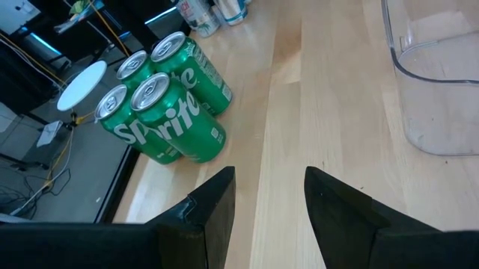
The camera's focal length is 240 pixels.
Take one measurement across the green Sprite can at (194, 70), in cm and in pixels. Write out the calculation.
Physical size ≈ 12.7 cm
Opposite edges: (159, 43), (230, 99)
Size in the image = √((230 - 159)² + (99 - 43)²) = 90 px
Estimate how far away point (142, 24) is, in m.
2.12
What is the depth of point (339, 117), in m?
0.28
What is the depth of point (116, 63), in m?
3.48
